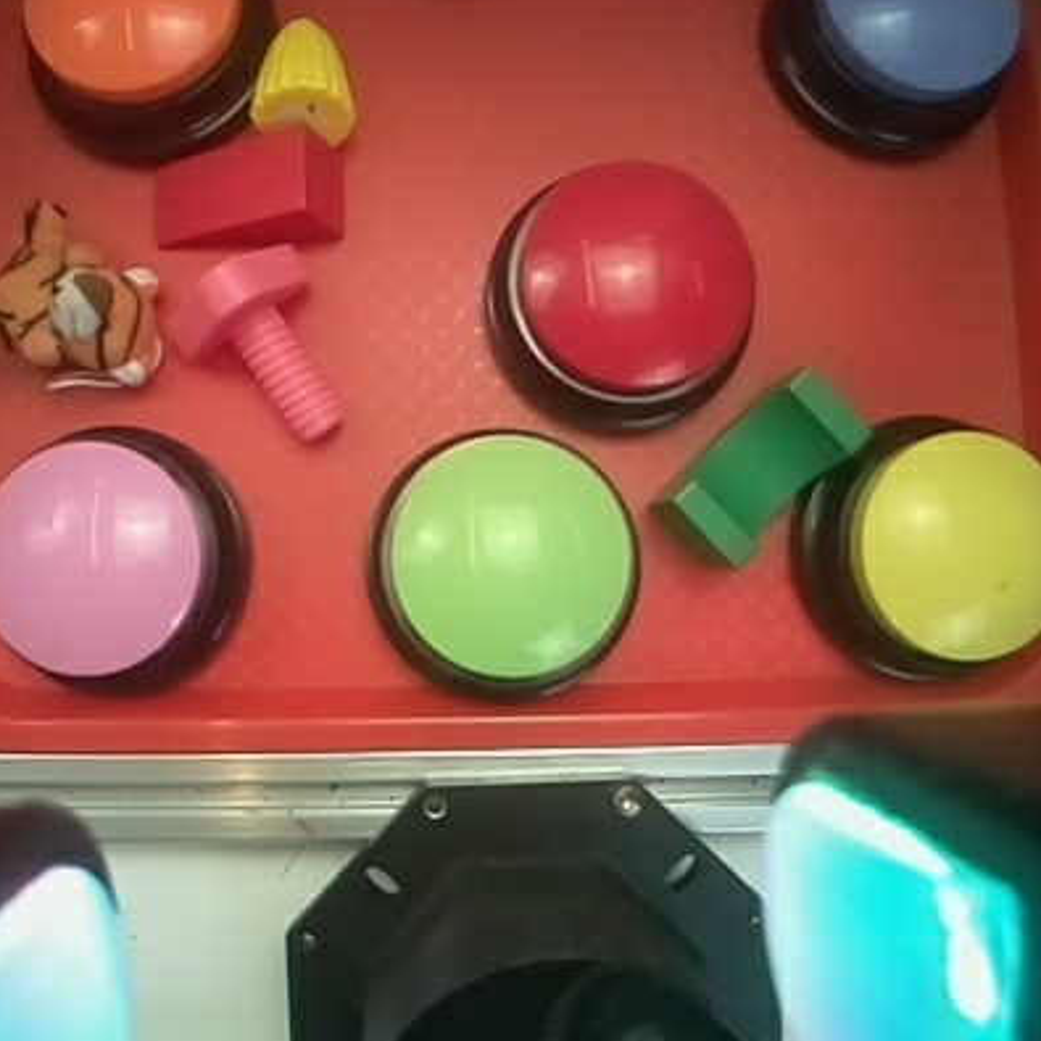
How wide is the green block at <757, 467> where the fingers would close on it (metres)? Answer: Around 0.031 m, I'd say.
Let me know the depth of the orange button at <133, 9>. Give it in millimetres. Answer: It's roughly 258 mm from the lens.
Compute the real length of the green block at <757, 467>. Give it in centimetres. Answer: I'd put the green block at <757, 467> at 6.6 cm.
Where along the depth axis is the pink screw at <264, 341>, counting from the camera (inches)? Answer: It's about 10.6 in away.
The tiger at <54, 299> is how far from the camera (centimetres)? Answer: I'd say 25.9 cm.
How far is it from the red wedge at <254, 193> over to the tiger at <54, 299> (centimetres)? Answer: Around 7.1 cm.
